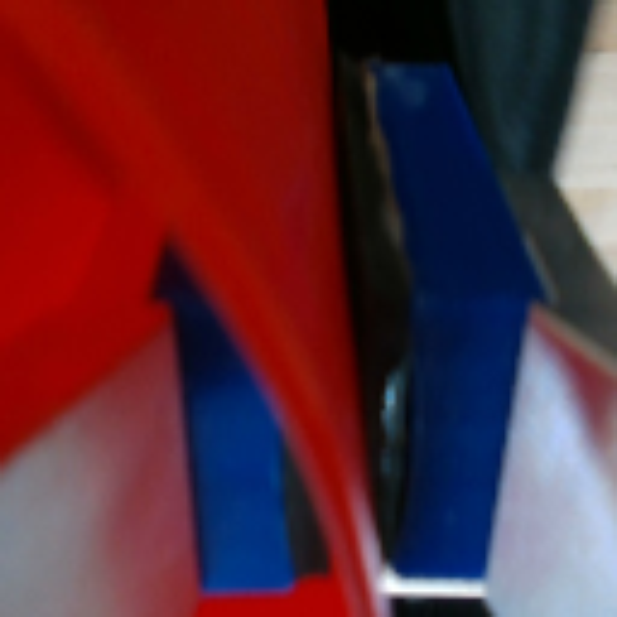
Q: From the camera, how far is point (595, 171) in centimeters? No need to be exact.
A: 37
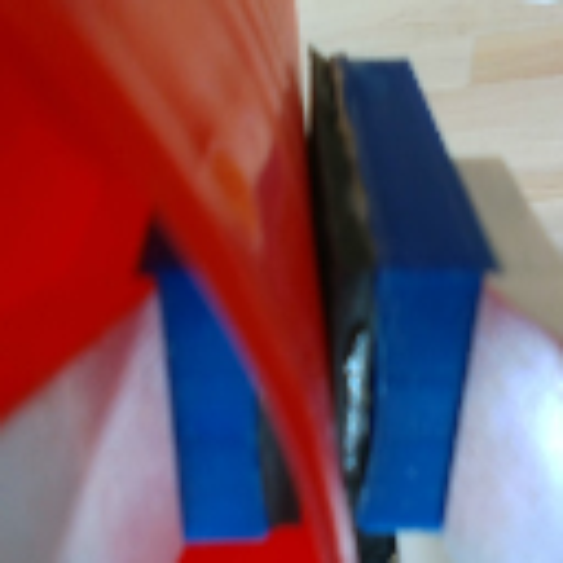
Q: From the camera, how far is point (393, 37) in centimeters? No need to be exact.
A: 41
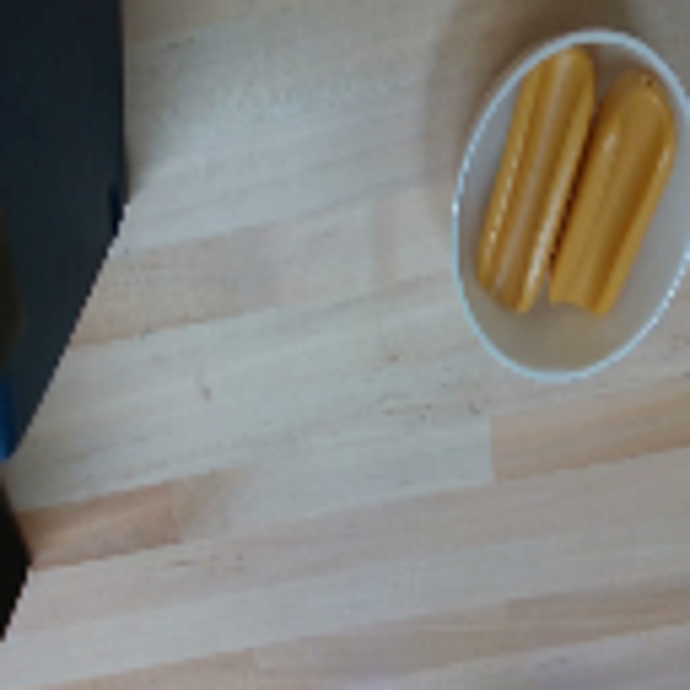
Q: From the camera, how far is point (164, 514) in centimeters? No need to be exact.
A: 39
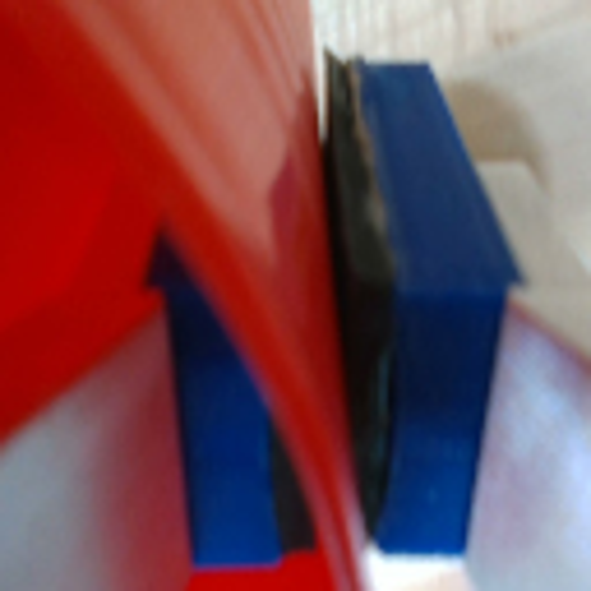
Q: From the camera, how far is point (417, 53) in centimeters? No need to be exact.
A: 22
